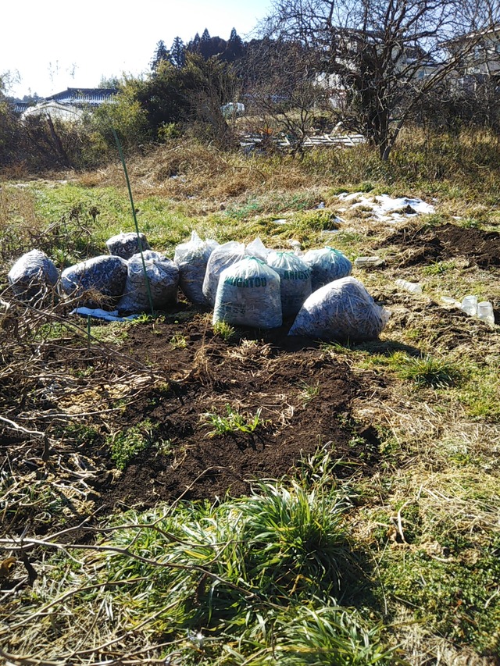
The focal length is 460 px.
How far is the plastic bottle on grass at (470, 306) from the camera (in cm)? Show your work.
Edge pixels: (471, 295), (471, 316)
Physical size ≈ 19.7 cm
Size in the image = 316 - 295 = 21 px
Distance from the camera = focal length * physical size / size in the image = 460 * 19.7 / 21 = 431.5 cm
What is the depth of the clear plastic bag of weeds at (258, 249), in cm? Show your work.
Edge pixels: (248, 243), (266, 261)
Physical size ≈ 24.4 cm
Size in the image = sqrt((266 - 248)^2 + (261 - 243)^2) = 25 px
Distance from the camera = focal length * physical size / size in the image = 460 * 24.4 / 25 = 449.0 cm
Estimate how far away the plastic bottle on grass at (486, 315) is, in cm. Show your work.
Edge pixels: (487, 301), (487, 324)
Physical size ≈ 20.0 cm
Size in the image = 324 - 301 = 23 px
Distance from the camera = focal length * physical size / size in the image = 460 * 20.0 / 23 = 400.0 cm
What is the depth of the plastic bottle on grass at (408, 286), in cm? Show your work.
Edge pixels: (395, 283), (422, 290)
Physical size ≈ 29.8 cm
Size in the image = sqrt((422 - 395)^2 + (290 - 283)^2) = 28 px
Distance from the camera = focal length * physical size / size in the image = 460 * 29.8 / 28 = 489.6 cm
